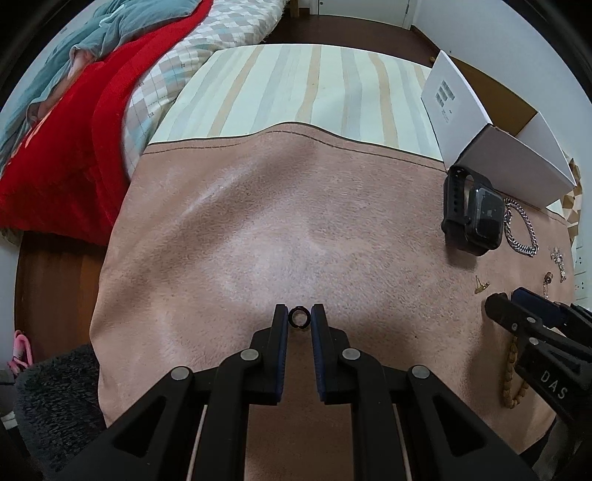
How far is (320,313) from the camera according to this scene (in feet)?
0.362

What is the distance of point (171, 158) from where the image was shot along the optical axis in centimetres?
16.7

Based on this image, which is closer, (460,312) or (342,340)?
(342,340)

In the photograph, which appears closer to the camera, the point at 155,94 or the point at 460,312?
the point at 460,312

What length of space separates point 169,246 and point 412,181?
19.0 cm

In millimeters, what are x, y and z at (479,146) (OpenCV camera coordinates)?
(137, -79, 116)

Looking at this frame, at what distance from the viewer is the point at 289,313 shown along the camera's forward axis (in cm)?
12.9

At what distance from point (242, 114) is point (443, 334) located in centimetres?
24.6

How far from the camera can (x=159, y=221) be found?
148 millimetres

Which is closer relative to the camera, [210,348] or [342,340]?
[342,340]

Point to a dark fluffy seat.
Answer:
[55,400]

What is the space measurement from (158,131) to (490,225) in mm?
296

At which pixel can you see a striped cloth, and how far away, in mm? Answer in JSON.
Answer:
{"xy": [307, 85], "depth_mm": 190}

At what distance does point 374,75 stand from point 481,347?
11.71 inches

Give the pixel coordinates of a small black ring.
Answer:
(298, 317)

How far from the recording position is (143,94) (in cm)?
16.1

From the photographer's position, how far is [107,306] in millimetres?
129

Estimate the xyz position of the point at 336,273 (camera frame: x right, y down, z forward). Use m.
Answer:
(0.024, 0.014, 0.140)

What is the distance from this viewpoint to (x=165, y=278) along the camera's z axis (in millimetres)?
138

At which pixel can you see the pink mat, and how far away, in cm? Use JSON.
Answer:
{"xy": [259, 229], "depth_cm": 14.7}

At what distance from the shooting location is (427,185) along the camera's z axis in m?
0.158
